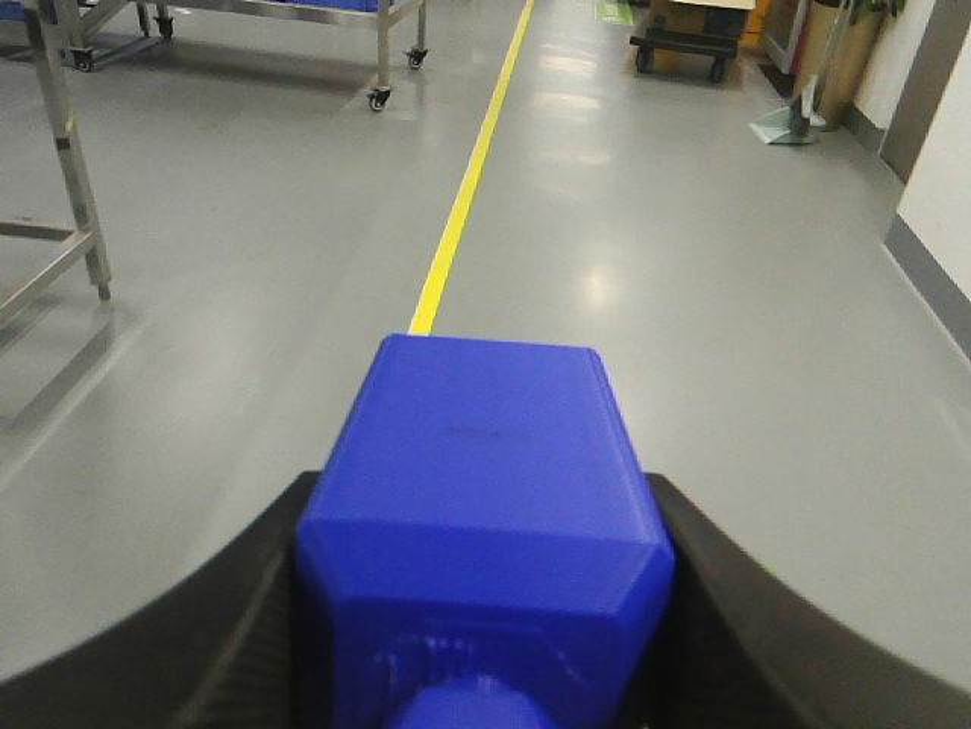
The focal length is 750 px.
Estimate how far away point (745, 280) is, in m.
2.309
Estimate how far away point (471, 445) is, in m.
0.122
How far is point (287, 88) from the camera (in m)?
3.511
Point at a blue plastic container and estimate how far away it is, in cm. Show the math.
Pixel: (483, 501)
Opposite edges: (296, 531), (666, 531)
Span in the image = 666 - 296 = 370 px
Actual span: about 4.7 cm
Depth = focal length * actual span / span in the image = 750 * 4.7 / 370 = 9.5 cm
